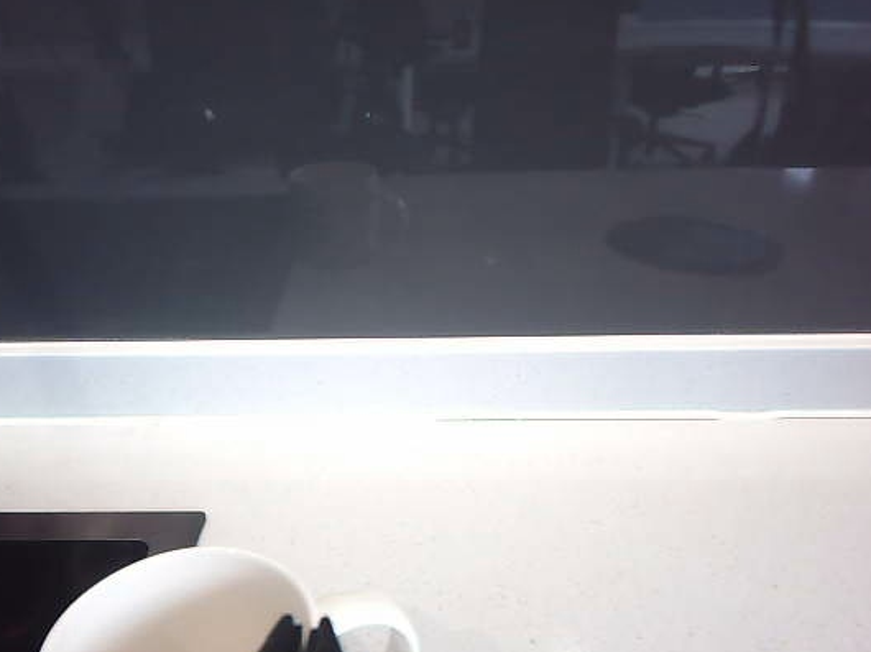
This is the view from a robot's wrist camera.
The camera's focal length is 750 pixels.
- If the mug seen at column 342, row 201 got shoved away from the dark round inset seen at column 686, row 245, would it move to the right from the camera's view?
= no
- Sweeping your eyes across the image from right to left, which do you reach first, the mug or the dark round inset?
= the dark round inset
